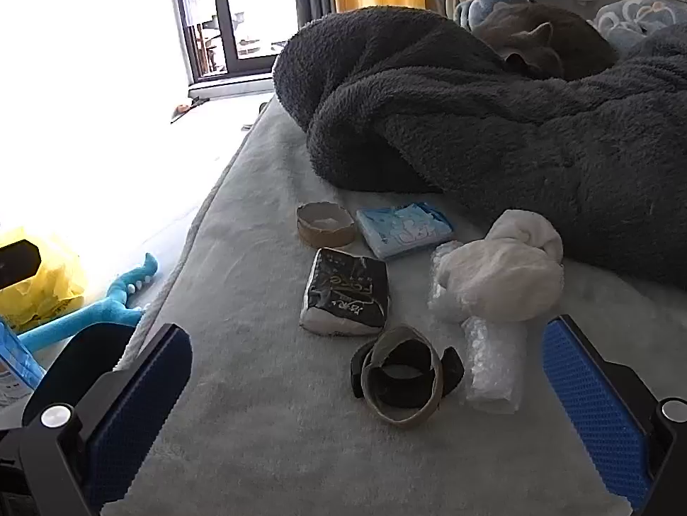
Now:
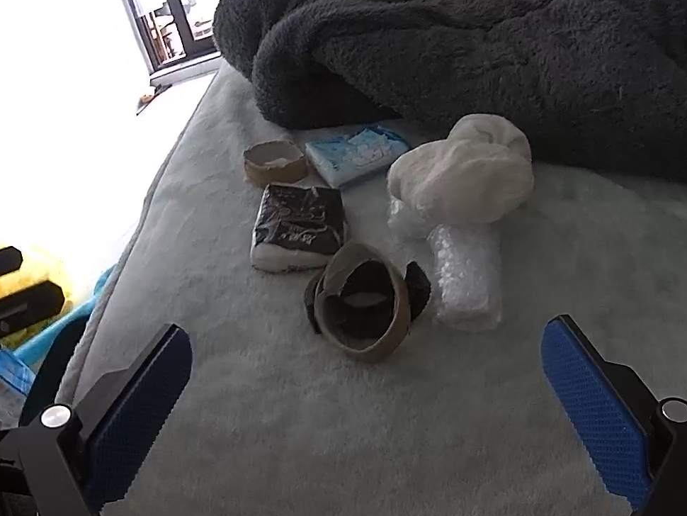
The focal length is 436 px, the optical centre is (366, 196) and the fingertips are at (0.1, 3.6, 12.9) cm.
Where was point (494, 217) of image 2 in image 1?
[526, 317]
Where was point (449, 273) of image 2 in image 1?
[481, 363]
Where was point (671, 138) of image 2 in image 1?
out of view
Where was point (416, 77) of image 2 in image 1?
[468, 166]
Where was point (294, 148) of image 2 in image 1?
[345, 213]
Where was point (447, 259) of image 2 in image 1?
[481, 349]
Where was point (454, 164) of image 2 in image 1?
[500, 269]
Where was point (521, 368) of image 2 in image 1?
[528, 450]
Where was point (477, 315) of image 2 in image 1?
[499, 401]
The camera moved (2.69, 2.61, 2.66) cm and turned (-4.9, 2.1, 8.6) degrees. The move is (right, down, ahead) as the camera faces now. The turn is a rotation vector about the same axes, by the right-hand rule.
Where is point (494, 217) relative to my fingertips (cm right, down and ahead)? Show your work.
Same point in image 1: (526, 317)
Lens distortion: too large to triangulate
Depth by eye: about 22.3 cm
Right of the camera: about 6.8 cm
Down from the camera: about 1.1 cm
Offset = (right, down, depth) - fingertips = (6.8, 1.1, 22.3) - (0.1, 3.6, 12.9) = (6.7, -2.5, 9.4) cm
Between the fingers? no
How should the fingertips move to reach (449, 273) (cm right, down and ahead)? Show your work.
Same point in image 1: (481, 363)
Lens distortion: too large to triangulate
Depth by eye: about 20.8 cm
Right of the camera: about 4.1 cm
Down from the camera: about 3.8 cm
Offset = (right, down, depth) - fingertips = (4.1, 3.8, 20.8) - (0.1, 3.6, 12.9) = (4.0, 0.2, 7.9) cm
Between the fingers? no
